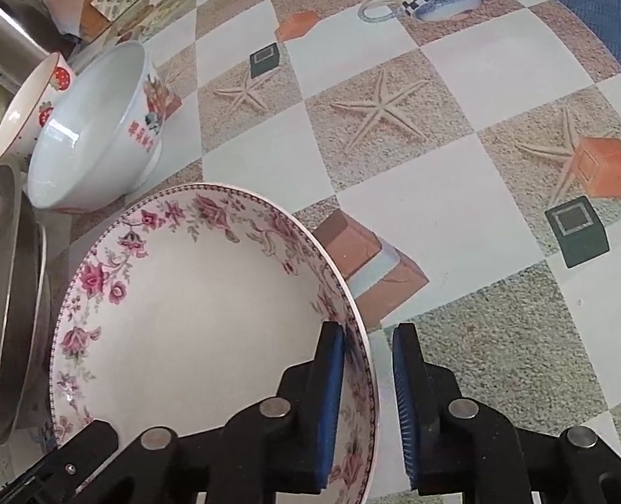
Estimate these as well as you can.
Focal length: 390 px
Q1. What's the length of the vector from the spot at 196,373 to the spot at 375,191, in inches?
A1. 4.4 in

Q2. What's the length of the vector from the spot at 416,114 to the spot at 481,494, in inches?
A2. 6.1 in

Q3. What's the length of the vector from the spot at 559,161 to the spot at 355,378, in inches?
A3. 4.6 in

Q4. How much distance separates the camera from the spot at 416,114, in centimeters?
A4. 16.3 cm

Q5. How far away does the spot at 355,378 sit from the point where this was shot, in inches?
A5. 4.7 in

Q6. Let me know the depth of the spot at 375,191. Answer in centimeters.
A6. 16.2 cm

